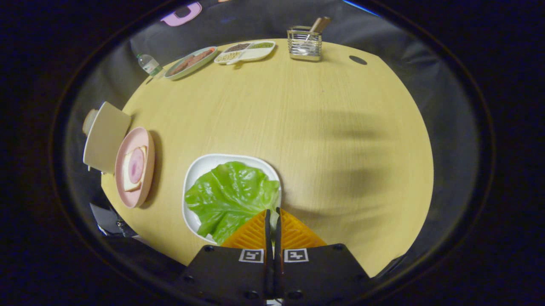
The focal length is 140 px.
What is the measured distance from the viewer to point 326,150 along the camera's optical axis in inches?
7.25

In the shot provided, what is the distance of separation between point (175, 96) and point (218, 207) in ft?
1.09

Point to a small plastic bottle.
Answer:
(148, 64)

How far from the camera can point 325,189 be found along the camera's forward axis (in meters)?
0.17

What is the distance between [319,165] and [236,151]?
4.62 inches

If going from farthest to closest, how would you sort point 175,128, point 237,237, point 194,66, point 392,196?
point 194,66
point 175,128
point 392,196
point 237,237

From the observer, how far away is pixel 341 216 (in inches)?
6.12

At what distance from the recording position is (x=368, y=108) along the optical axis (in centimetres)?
20.3

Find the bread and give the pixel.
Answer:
(127,169)

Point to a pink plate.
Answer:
(147,187)

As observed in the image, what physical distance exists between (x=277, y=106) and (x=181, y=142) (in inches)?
7.29

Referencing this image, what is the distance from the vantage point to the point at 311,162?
0.18 metres

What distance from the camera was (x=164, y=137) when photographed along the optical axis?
8.57 inches

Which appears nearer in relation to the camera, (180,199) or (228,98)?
(180,199)

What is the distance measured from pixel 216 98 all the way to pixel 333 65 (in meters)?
0.29

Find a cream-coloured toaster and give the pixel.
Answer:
(104, 136)

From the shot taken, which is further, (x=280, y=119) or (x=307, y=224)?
(x=280, y=119)

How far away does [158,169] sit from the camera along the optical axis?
0.649ft

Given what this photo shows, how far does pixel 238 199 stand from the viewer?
6.11 inches

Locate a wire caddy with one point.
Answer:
(304, 43)

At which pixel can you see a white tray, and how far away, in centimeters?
[200, 163], 18.0 centimeters

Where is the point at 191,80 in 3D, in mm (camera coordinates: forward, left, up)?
(267, 228, 244)

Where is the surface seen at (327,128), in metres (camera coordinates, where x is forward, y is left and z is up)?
(0.194, -0.077, 0.052)
